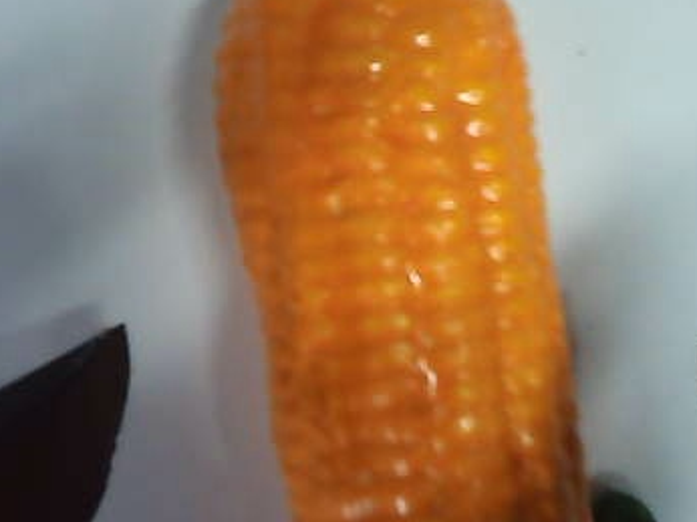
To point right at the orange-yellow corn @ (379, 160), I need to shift 0.2 in left and 1.1 in up.
